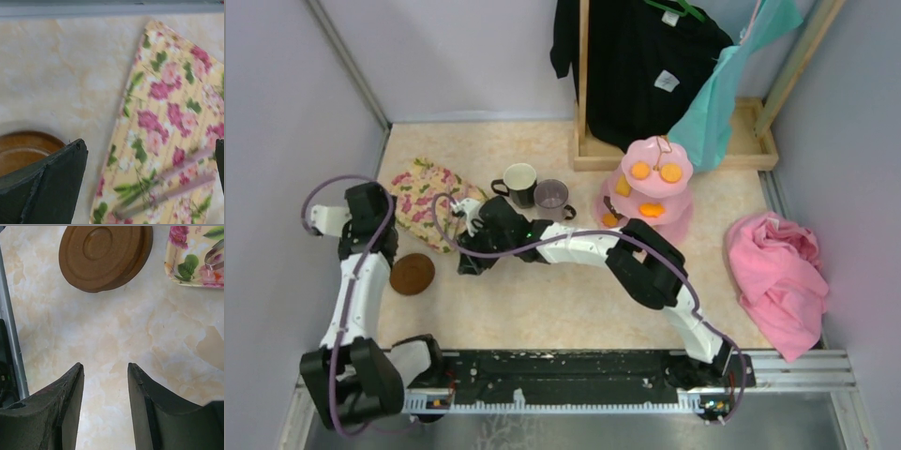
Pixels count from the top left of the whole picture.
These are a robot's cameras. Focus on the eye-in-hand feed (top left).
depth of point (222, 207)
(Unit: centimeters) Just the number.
39.5
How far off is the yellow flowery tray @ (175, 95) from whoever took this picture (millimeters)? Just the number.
339
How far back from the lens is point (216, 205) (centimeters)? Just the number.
38.7
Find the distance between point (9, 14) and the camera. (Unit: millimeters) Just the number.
254
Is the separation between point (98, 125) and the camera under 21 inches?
yes
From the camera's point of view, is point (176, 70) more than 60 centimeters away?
no
